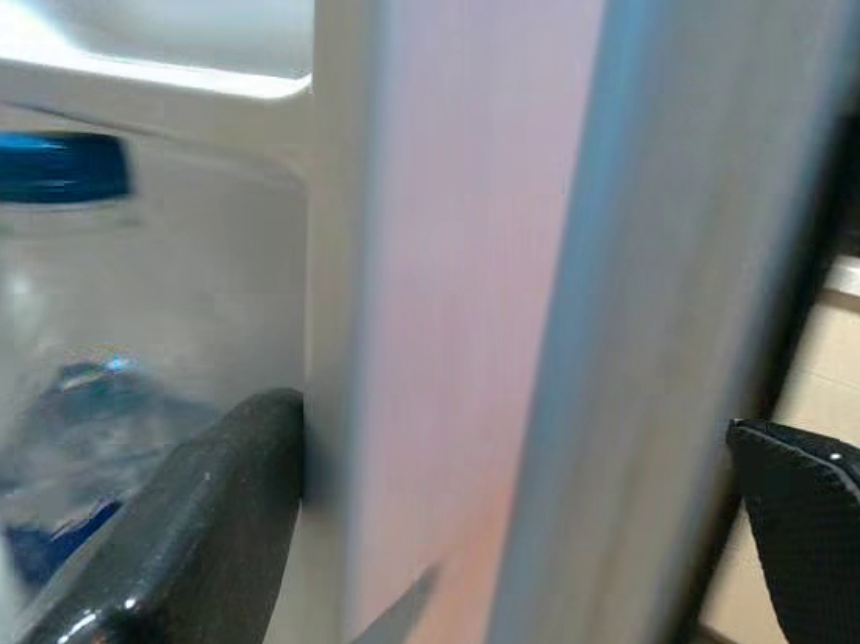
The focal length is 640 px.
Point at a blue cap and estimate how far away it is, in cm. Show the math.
Location: (49, 166)
Edges: (47, 132), (47, 203)
Span in the image = 203 - 132 = 71 px
Actual span ≈ 1.3 cm
Depth = focal length × actual span / span in the image = 640 × 1.3 / 71 = 11.7 cm
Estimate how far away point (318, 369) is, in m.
0.089
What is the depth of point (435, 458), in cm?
10.8
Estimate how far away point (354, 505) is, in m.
0.094
